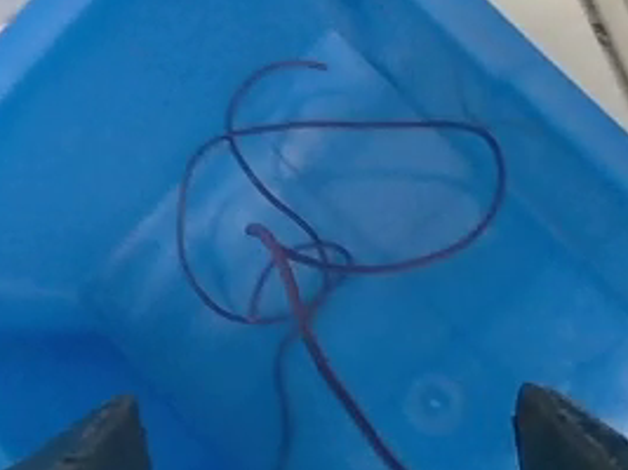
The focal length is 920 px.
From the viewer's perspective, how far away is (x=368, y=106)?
30.2 centimetres

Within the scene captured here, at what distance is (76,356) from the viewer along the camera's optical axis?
11.11 inches

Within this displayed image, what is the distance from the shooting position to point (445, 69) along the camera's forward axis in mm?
222

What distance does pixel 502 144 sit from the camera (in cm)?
25.1

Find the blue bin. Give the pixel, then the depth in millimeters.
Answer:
(57, 193), 255 millimeters

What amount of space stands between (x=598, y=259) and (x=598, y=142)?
0.264 ft

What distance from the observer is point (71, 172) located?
0.825ft

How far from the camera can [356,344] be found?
295mm

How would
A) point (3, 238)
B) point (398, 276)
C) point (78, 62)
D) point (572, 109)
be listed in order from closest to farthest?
point (572, 109), point (78, 62), point (3, 238), point (398, 276)

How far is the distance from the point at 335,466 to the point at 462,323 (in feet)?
0.20

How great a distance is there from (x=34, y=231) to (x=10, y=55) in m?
0.07

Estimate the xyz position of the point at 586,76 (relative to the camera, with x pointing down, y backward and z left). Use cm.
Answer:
(-5.1, -30.0, -8.9)

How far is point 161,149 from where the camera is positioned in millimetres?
282

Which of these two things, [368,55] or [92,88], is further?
[368,55]

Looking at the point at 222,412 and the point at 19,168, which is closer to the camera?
the point at 19,168

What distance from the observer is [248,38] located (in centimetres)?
27.0

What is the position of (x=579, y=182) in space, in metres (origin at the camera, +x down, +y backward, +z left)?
(-0.012, -0.203, -0.059)

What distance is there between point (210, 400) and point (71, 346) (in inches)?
1.92

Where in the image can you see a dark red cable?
(335,386)
